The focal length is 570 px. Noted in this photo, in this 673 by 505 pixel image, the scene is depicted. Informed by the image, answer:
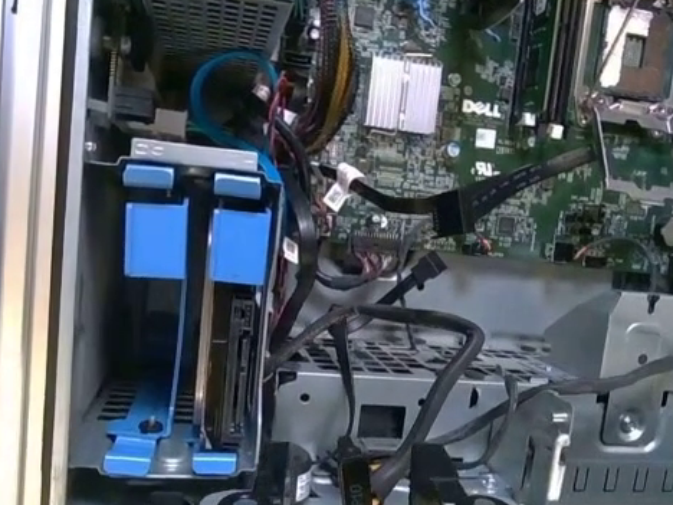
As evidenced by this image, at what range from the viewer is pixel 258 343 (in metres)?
0.22

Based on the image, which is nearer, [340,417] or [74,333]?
[74,333]

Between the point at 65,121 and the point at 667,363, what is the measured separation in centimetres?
28.3

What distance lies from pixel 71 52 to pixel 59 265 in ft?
0.22

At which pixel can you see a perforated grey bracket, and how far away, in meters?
(419, 358), 0.328 meters

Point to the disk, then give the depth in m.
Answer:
[220, 369], 0.210 m

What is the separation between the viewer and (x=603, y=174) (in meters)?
0.38

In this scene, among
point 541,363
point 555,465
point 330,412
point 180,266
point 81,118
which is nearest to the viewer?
point 81,118

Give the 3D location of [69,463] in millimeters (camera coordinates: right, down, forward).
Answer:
(-94, 74, 190)

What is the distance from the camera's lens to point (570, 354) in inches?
13.05

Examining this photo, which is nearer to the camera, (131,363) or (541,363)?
(131,363)

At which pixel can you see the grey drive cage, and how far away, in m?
(91, 310), 0.226 m

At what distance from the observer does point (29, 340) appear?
0.33 metres

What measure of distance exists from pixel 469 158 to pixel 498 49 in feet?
0.23

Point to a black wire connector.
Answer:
[354, 494]

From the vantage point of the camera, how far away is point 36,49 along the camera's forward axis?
0.33 meters

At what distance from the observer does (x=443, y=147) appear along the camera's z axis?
1.184 ft

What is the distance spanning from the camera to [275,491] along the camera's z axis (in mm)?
113

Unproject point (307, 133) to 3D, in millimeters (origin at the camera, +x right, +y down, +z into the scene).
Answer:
(-15, -58, 281)

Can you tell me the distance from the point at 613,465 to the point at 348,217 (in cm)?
20.3

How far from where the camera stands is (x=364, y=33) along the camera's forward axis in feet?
1.13
